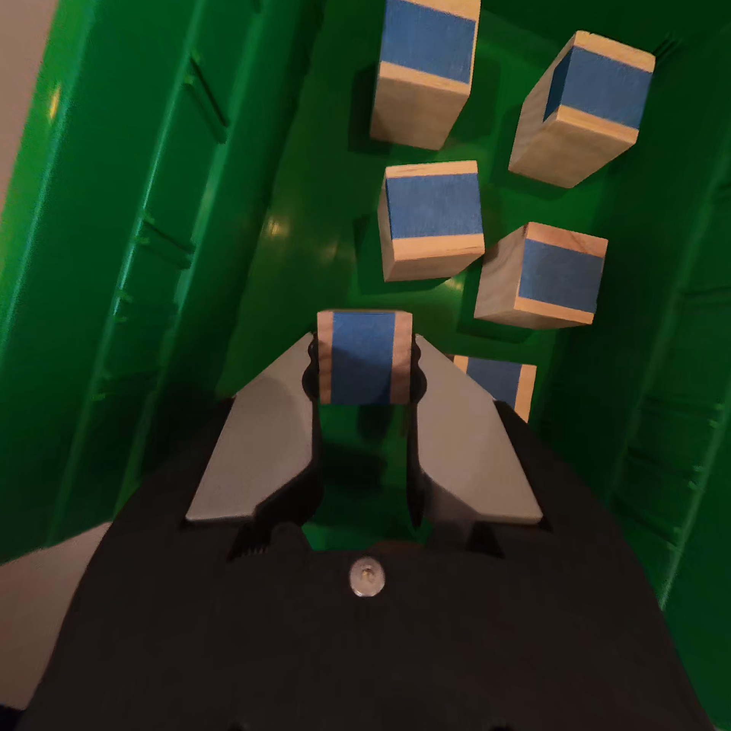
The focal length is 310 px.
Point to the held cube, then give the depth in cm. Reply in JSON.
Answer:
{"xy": [364, 358], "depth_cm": 12.5}

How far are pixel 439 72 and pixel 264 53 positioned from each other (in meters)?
0.070

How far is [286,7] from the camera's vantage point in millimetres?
121

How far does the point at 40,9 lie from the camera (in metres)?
0.146

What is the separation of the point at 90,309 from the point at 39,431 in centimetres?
3.2

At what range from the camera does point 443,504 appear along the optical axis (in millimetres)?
68

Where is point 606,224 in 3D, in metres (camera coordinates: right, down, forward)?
(0.138, -0.081, 0.176)

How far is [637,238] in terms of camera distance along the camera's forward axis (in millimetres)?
156

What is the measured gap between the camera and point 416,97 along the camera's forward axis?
133mm

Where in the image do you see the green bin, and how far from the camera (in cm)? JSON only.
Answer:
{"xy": [131, 245], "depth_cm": 8.5}

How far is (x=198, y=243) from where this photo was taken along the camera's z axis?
0.368 ft

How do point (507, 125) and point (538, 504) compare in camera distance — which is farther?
point (507, 125)

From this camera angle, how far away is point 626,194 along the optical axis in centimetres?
17.0

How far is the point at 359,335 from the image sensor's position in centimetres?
12.4

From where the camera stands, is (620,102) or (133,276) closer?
(133,276)

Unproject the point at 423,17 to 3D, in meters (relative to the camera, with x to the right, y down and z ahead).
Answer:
(0.023, -0.141, 0.124)

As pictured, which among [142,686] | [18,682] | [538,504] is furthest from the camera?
[18,682]

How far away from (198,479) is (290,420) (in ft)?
0.084

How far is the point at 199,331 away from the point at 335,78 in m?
0.148
